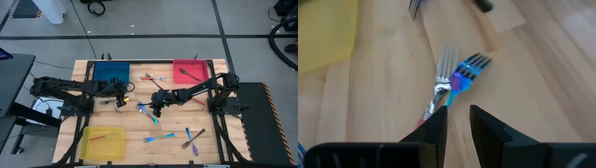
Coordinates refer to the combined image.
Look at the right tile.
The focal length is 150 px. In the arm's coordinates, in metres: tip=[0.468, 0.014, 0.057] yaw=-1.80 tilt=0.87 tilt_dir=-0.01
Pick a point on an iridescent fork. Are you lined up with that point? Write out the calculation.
Iridescent fork: at (466, 70)
Going straight down, the gripper lands at: (469, 128)
Gap right in the image ≈ 0.003 m
Gap up in the image ≈ 0.057 m
Image right, in the arm's axes = (cos(yaw), sin(yaw)) = (cos(-1.80), sin(-1.80)) = (-0.227, -0.974)
Image up, in the arm's axes = (-sin(yaw), cos(yaw)) = (0.974, -0.227)
Move = gap right · image right + gap up · image up = 0.003 · (-0.227, -0.974) + 0.057 · (0.974, -0.227) = (0.055, -0.016) m
Goal = tip + move = (0.468, 0.014) + (0.055, -0.016) = (0.523, -0.002) m
Distance to move = √(0.055² + (-0.016)²) = 0.057 m
Lined up (within 0.02 m)? 0.057 ≥ 0.02, so no
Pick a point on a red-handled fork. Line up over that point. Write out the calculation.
Red-handled fork: at (442, 81)
Going straight down, the gripper lands at: (469, 128)
Gap right in the image ≈ -0.028 m
Gap up in the image ≈ 0.054 m
Image right, in the arm's axes = (cos(yaw), sin(yaw)) = (cos(-1.80), sin(-1.80)) = (-0.227, -0.974)
Image up, in the arm's axes = (-sin(yaw), cos(yaw)) = (0.974, -0.227)
Move = gap right · image right + gap up · image up = -0.028 · (-0.227, -0.974) + 0.054 · (0.974, -0.227) = (0.059, 0.015) m
Goal = tip + move = (0.468, 0.014) + (0.059, 0.015) = (0.527, 0.029) m
Distance to move = √(0.059² + 0.015²) = 0.061 m
Lined up already (within 0.02 m)? 0.061 ≥ 0.02, so no
